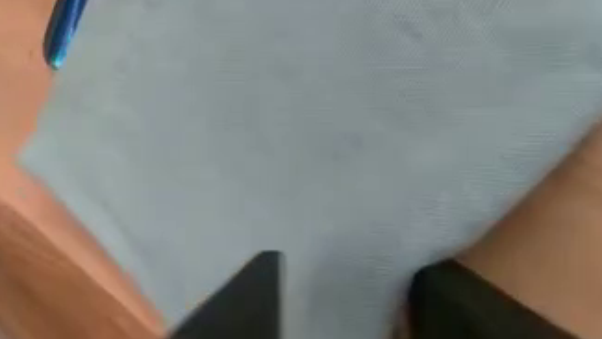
3D dist the spot at (178, 12) to the spot at (317, 100)	47 millimetres
larger camera distance the spot at (32, 186) or the spot at (178, 12)	The spot at (32, 186)
camera depth of the spot at (317, 100)	125 millimetres
the spot at (180, 112) or the spot at (299, 110) nearer camera	The spot at (299, 110)
the spot at (152, 276) z-depth	158 millimetres
the spot at (432, 17) range from camera	109 millimetres
